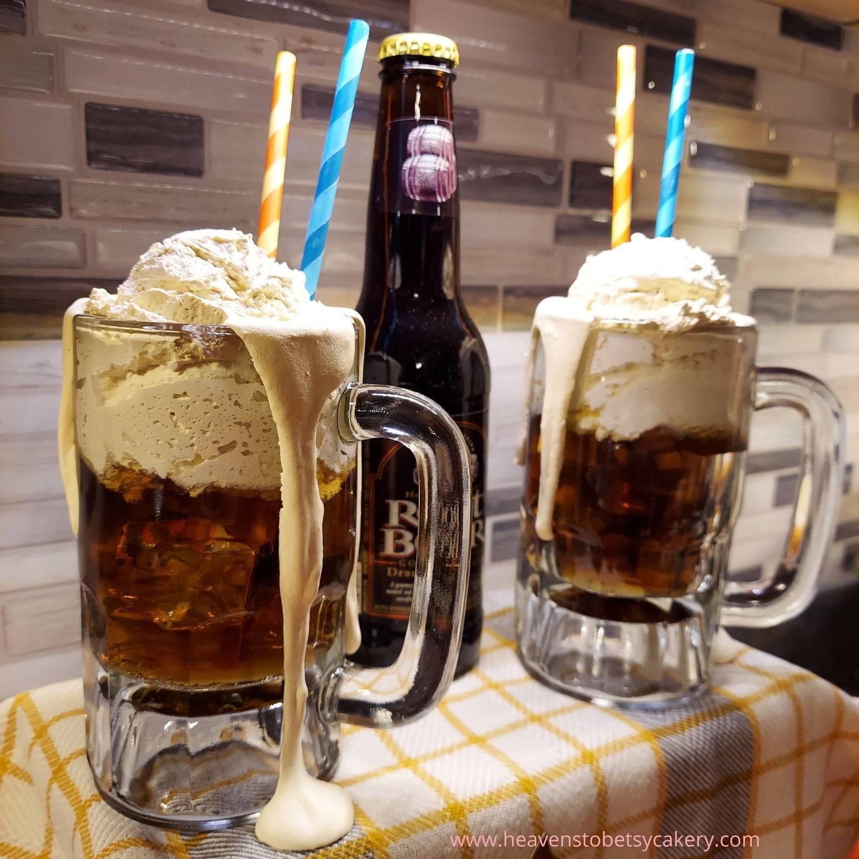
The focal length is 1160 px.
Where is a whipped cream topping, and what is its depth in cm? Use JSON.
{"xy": [204, 436], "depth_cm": 33.2}
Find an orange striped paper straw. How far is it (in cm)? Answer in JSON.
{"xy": [276, 152], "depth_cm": 38.3}
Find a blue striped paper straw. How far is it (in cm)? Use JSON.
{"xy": [335, 150], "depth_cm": 37.3}
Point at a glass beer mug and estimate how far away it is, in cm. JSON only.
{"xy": [228, 570], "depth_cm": 34.3}
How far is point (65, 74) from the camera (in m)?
0.434
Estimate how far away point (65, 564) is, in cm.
46.8
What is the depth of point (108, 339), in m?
0.334
